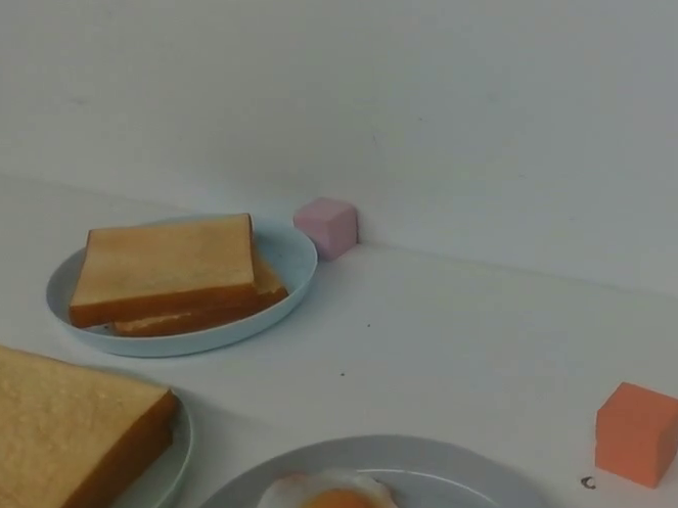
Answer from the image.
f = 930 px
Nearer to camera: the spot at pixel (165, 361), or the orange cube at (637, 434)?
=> That's the orange cube at (637, 434).
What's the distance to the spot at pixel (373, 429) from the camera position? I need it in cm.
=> That's 54.1 centimeters.
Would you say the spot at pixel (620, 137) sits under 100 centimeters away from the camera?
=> yes
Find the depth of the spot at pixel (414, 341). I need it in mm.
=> It's 622 millimeters away.
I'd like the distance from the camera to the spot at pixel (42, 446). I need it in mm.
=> Depth: 495 millimeters.
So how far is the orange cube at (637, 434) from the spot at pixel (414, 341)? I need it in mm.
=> They're about 193 millimeters apart.
